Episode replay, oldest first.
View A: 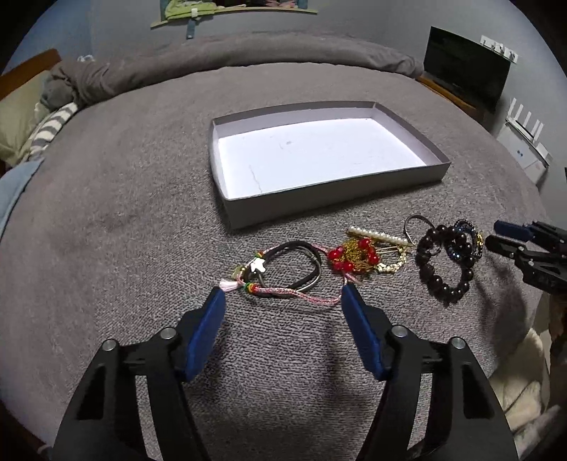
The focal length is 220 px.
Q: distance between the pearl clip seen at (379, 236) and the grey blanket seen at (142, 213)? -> Just about 0.247 m.
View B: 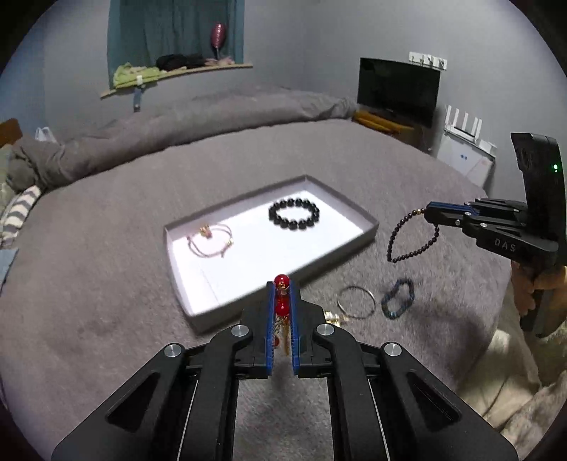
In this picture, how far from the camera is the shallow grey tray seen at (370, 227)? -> 0.302 m, roughly.
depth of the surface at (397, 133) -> The surface at (397, 133) sits about 1.224 m away.
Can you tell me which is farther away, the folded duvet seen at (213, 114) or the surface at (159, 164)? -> The folded duvet seen at (213, 114), I'd say.
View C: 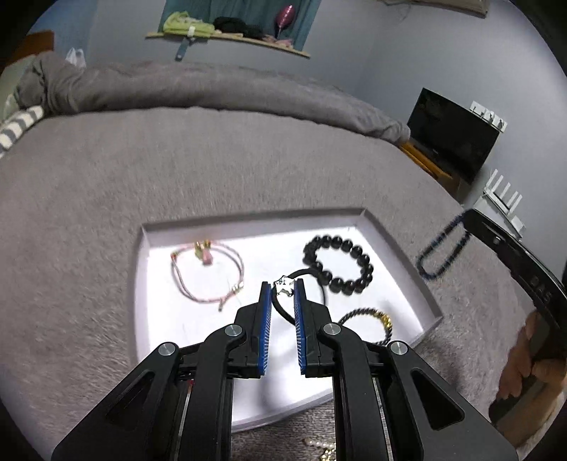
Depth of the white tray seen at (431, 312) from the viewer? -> About 0.203 m from the camera.
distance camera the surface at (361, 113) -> I'd estimate 0.765 m.
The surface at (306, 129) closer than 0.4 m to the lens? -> No.
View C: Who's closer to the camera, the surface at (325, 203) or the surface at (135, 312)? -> That's the surface at (135, 312).
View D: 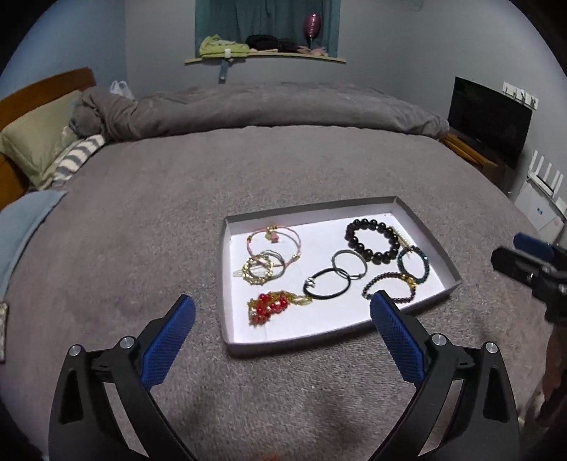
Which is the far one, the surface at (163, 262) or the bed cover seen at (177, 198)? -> The farther one is the bed cover seen at (177, 198).
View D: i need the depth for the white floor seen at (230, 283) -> Around 0.256 m.
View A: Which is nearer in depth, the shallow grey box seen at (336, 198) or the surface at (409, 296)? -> The surface at (409, 296) is closest.
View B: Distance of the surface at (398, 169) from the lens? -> Around 0.540 m.
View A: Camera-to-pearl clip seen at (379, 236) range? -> 0.180 m.
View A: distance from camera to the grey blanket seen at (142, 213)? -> 0.209 m from the camera.
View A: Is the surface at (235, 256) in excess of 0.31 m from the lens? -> No.
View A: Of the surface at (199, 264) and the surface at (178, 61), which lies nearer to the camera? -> The surface at (199, 264), by the look of it.
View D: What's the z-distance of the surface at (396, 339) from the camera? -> The depth is 0.078 m.
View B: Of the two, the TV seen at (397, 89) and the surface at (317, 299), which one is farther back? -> The TV seen at (397, 89) is more distant.
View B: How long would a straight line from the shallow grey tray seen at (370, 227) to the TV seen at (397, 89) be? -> Straight line: 1.541 m.
